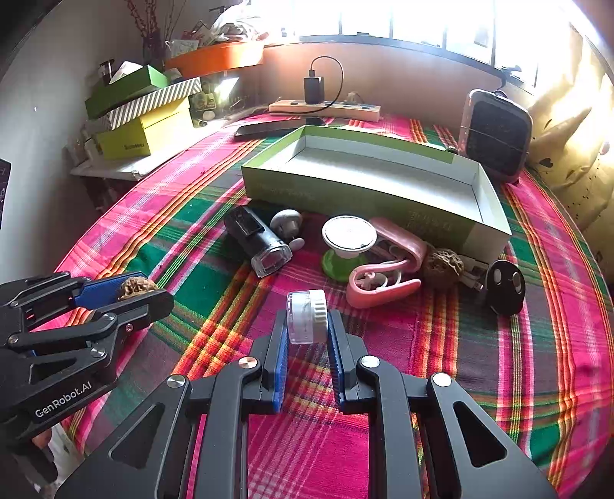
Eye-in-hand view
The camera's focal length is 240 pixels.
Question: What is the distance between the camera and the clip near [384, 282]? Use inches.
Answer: Close to 5.5 inches.

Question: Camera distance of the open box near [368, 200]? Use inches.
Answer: It's 6.7 inches away.

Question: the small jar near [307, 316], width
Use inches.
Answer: That'd be about 0.7 inches.

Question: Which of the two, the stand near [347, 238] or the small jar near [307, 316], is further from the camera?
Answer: That's the stand.

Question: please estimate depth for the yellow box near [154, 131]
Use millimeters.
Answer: Around 366 millimeters.

